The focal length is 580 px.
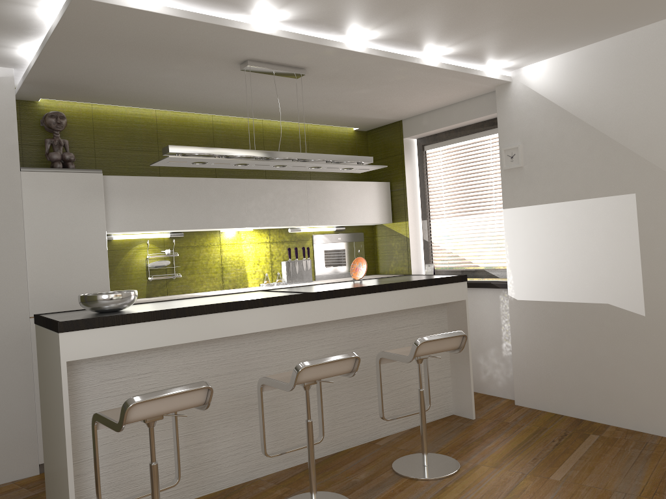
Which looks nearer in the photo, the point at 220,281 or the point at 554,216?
the point at 554,216

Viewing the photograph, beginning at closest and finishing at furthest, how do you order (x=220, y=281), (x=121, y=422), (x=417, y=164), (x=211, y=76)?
(x=121, y=422), (x=211, y=76), (x=220, y=281), (x=417, y=164)

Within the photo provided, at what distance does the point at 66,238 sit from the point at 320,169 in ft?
6.13

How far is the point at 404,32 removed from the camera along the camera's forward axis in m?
3.69

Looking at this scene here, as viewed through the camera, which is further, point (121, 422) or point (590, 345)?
point (590, 345)

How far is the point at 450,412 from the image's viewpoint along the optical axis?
464cm

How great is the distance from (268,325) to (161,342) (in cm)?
66

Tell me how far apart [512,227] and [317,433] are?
7.55 feet

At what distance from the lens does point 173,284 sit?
4.99 metres

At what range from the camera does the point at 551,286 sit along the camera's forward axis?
4.50 m

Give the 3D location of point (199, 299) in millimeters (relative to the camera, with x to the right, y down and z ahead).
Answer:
(-847, 321, 3675)

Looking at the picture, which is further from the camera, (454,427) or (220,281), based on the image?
(220,281)

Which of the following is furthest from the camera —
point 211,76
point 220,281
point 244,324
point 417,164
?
point 417,164

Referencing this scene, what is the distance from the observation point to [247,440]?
3.57m

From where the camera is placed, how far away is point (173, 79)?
407 centimetres

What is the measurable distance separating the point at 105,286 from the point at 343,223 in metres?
2.36

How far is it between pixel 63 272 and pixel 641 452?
4008mm

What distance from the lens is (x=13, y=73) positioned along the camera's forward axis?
3894mm

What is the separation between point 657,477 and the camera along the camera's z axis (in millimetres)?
3244

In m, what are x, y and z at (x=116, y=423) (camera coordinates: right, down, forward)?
(-0.90, 0.72, 2.38)

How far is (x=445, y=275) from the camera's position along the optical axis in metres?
4.60

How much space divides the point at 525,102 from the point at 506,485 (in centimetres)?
290

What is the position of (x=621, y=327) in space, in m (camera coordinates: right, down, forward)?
(2.03, 0.55, 4.07)
